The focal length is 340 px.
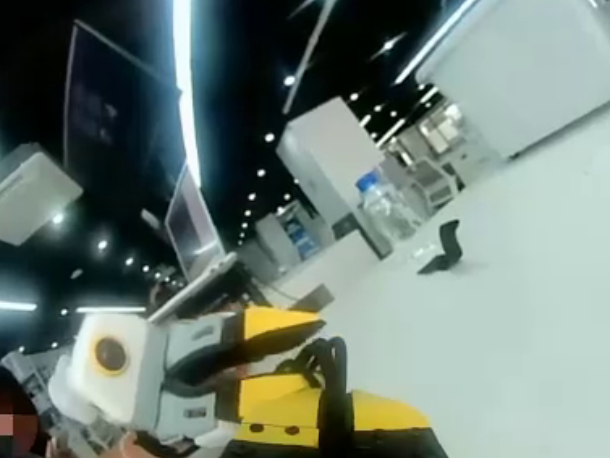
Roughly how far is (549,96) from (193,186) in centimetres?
74.7

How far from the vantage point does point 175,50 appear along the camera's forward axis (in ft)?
7.102

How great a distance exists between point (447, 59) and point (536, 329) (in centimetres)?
59.7

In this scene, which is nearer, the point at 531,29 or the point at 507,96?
the point at 531,29

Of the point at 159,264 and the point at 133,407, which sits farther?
the point at 159,264

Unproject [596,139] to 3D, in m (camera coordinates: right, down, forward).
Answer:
(0.368, -0.116, 0.311)

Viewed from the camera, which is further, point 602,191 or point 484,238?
point 484,238

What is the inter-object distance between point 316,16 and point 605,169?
12.237ft

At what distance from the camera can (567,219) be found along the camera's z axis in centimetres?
21.6

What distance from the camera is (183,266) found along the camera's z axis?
3.150 feet

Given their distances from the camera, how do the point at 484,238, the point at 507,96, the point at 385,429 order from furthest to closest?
the point at 507,96 → the point at 484,238 → the point at 385,429

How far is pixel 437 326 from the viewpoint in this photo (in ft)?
0.771

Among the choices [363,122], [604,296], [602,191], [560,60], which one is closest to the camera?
[604,296]

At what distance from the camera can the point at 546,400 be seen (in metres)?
0.097

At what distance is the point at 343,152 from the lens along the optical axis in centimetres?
508.2

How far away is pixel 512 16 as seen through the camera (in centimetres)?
40.6

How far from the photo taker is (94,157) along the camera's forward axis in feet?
2.857

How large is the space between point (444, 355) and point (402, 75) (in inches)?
210.06

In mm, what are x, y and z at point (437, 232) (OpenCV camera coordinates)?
(220, 6, 540)

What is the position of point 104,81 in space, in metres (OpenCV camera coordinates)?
(-0.486, -0.340, 0.657)

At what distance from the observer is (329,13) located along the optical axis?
3.129 meters

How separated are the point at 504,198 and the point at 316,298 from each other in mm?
1687

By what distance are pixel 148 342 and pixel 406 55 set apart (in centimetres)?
540.2
